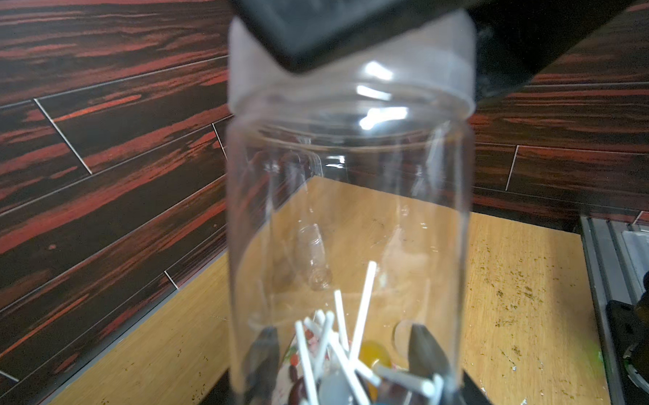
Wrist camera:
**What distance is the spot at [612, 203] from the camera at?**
Roughly 44.0 cm

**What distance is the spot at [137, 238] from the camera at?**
Roughly 48.4 cm

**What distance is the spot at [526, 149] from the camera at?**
Roughly 48.1 cm

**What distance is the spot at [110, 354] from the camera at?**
Roughly 45.7 cm

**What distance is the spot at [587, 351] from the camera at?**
Roughly 31.5 cm

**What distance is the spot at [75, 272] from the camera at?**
Roughly 42.2 cm

